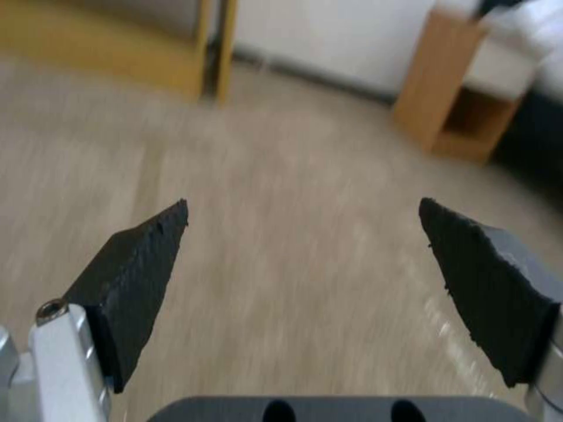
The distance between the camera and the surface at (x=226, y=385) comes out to 38.9cm.
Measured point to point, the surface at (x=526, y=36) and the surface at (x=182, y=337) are 169.1cm apart.
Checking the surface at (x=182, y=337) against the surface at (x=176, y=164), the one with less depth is the surface at (x=182, y=337).
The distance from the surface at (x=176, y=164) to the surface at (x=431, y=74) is 116.2cm.
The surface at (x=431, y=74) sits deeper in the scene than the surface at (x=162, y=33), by 25.7cm.
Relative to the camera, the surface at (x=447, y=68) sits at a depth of 120.9cm.
